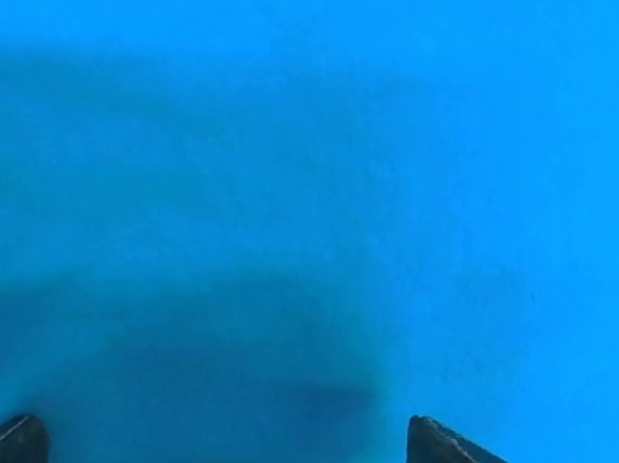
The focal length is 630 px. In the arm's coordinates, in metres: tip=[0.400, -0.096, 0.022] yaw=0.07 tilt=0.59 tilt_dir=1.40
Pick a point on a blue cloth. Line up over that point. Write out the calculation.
Blue cloth: at (226, 205)
Going straight down, the gripper lands at: (220, 420)
Error right in the image ≈ 0.002 m
Error up in the image ≈ 0.051 m
Image right, in the arm's axes = (cos(yaw), sin(yaw)) = (cos(0.07), sin(0.07)) = (0.998, 0.070)
Image up, in the arm's axes = (-sin(yaw), cos(yaw)) = (-0.070, 0.998)
Move = error right × image right + error up × image up = 0.002 × (0.998, 0.070) + 0.051 × (-0.070, 0.998) = (-0.002, 0.051) m
New position = tip + move = (0.400, -0.096) + (-0.002, 0.051) = (0.398, -0.045) m
Length of the move = √((-0.002)² + 0.051²) = 0.051 m
Lined up before moving (within 0.02 m)? 0.051 ≥ 0.02, so no
